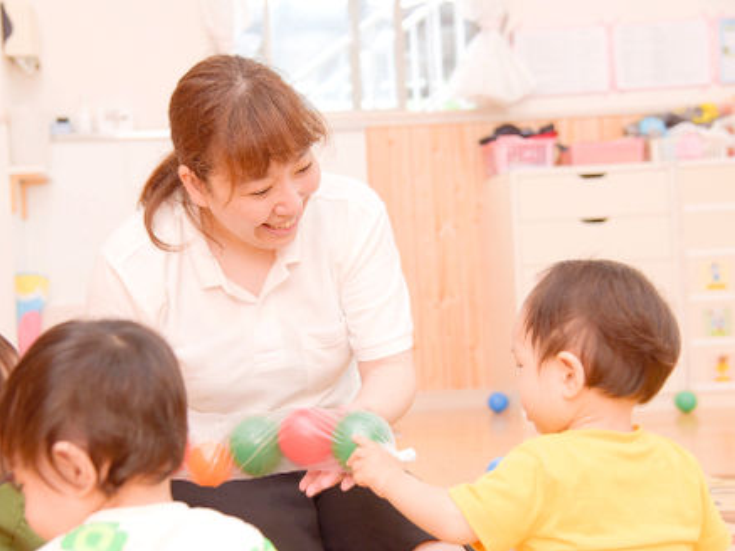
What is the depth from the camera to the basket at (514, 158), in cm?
414.1
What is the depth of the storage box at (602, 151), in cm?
412.1
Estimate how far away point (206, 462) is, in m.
1.363
